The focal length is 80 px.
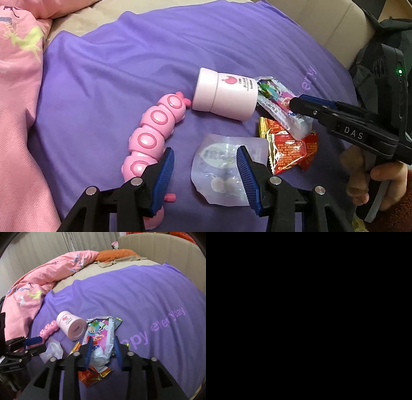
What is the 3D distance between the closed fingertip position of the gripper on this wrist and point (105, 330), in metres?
0.017

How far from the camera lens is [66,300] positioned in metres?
0.280

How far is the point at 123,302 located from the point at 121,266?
14.77 inches

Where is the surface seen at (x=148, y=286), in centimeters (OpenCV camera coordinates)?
(15.8, -10.9, 22.9)

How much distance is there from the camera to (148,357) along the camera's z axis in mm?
108

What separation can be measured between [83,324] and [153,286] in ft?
0.855

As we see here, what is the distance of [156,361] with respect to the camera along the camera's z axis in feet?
0.187

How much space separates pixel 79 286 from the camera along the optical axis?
315 millimetres

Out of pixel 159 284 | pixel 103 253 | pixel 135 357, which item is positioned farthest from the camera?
pixel 103 253

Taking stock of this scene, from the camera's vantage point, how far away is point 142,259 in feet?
1.646

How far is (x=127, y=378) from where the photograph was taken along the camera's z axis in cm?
9.7

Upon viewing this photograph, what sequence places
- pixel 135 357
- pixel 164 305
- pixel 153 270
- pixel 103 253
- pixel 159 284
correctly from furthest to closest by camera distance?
pixel 103 253, pixel 153 270, pixel 159 284, pixel 164 305, pixel 135 357

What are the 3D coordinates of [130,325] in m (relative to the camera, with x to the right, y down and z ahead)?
(0.056, 0.015, 0.158)

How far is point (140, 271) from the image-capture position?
1.057ft

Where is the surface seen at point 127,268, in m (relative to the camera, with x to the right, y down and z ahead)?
(0.140, -0.291, 0.379)

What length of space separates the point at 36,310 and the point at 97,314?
0.315 meters

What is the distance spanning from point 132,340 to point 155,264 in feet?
2.147

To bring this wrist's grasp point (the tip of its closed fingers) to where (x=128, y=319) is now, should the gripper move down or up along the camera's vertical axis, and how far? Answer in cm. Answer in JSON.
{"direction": "up", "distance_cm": 3.4}

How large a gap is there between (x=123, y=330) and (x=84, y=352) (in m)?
0.096

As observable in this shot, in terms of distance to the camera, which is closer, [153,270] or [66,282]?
[153,270]

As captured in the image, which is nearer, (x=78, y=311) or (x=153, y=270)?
(x=78, y=311)

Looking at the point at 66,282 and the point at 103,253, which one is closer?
the point at 66,282

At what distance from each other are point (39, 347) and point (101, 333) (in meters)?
0.133

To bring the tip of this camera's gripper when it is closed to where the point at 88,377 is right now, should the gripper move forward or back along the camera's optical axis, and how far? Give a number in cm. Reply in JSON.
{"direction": "back", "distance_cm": 3.9}

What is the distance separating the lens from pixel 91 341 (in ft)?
0.352

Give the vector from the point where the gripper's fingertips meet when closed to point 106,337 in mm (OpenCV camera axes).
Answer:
(4, -8, -11)

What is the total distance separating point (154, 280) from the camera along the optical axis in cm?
24.7
